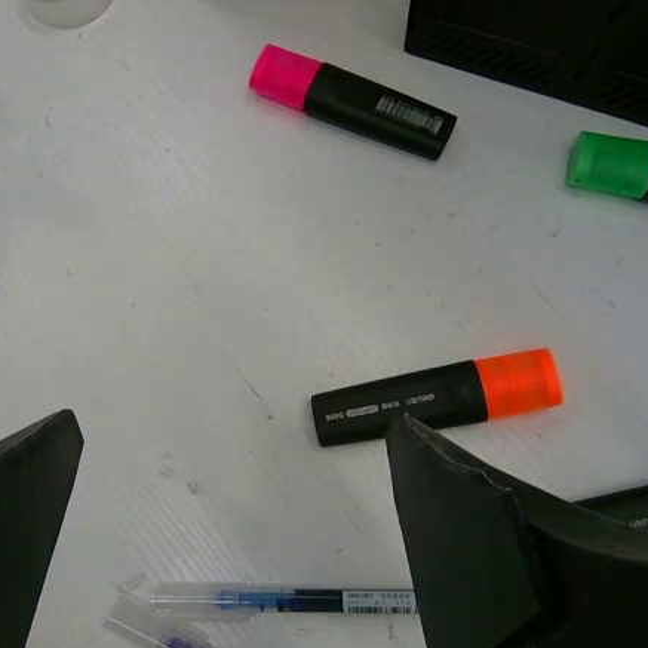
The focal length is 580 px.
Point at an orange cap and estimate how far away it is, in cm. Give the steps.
Pixel: (521, 381)
Endpoints: (484, 389), (558, 374)
Size in the image = sqrt((558 - 484)^2 + (389 - 374)^2) = 76 px
Physical size: about 3.1 cm
Depth = focal length * physical size / size in the image = 580 * 3.1 / 76 = 23.7 cm
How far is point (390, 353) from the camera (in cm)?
27.1
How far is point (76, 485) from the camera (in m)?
0.279
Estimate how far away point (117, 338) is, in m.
0.291
